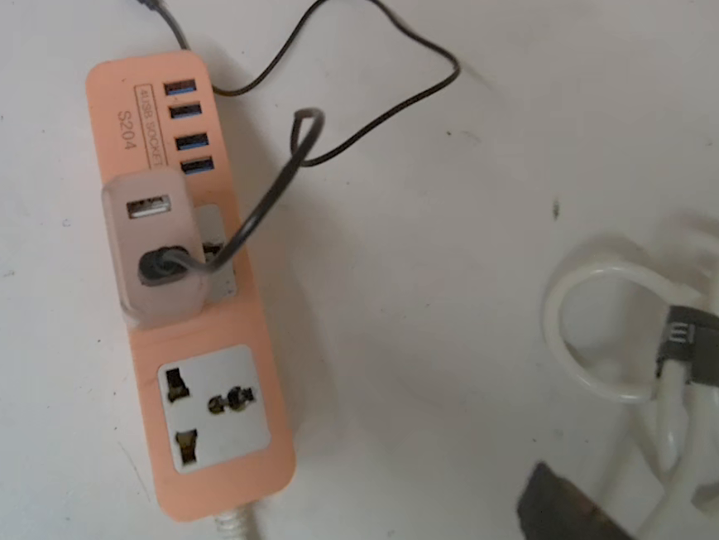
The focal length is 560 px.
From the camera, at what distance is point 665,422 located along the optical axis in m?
0.266

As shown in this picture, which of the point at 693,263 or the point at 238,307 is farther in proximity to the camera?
the point at 693,263

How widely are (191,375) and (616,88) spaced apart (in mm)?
265

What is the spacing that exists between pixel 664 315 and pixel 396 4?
190mm

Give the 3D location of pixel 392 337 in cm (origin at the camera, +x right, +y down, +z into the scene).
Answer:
(1.2, 2.6, 25.6)

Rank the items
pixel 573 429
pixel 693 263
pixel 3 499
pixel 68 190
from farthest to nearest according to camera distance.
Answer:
pixel 693 263 > pixel 573 429 > pixel 68 190 > pixel 3 499

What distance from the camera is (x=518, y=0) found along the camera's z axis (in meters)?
0.313

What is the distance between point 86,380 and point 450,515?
15.6 centimetres

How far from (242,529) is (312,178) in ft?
0.452

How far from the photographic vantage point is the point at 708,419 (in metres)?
0.263

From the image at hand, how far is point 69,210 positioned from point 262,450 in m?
0.118

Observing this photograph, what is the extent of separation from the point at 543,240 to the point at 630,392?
70 mm

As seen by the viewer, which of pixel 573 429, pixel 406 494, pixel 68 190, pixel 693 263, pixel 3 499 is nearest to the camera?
pixel 3 499

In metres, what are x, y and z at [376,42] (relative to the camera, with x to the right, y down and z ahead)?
(0.007, -0.108, 0.278)

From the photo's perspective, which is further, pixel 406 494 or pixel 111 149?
pixel 406 494

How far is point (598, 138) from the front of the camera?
313 mm

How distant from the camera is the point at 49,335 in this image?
204mm

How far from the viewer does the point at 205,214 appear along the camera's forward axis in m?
0.203

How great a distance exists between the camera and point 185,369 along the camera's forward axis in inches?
7.62

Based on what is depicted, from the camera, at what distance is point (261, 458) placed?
20.0 centimetres

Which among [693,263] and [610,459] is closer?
[610,459]

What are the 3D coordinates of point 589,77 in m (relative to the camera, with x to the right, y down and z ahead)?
(0.118, -0.098, 0.319)

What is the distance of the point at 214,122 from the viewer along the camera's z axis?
21.0 cm
